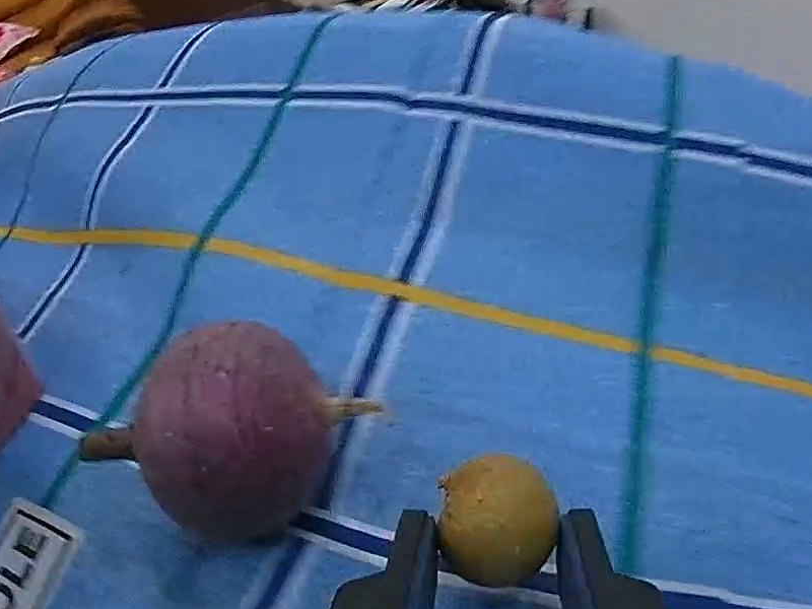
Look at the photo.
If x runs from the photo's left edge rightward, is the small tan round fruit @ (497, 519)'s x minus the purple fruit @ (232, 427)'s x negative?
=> no
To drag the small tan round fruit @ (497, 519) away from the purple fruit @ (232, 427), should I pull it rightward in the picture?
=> yes
